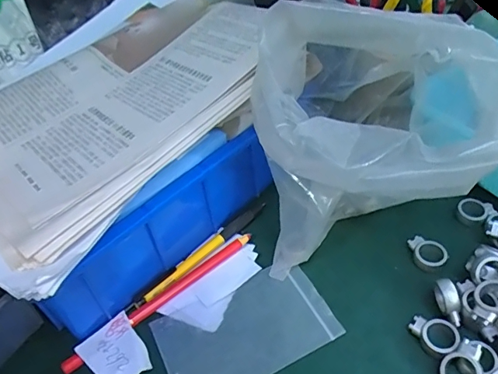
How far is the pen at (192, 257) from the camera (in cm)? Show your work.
Edge pixels: (127, 313), (263, 202)
Physical size across the view ≈ 14.8 cm
Size in pixels = √((263 − 127)² + (313 − 202)²) = 176 px
Focal length ≈ 450 px
Depth = focal length × physical size / size in pixels = 450 × 14.8 / 176 = 37.8 cm
